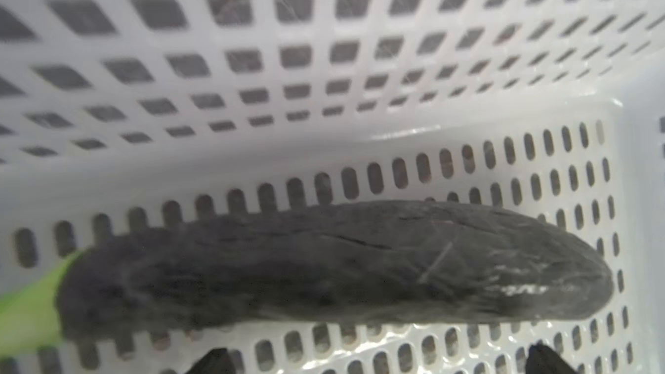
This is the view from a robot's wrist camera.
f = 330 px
the on-screen vertical direction for getting the white perforated basket at pixel (406, 41) to the green stem at pixel (4, 324) is down
Left/right direction to push the white perforated basket at pixel (406, 41) to the green stem at pixel (4, 324): left.
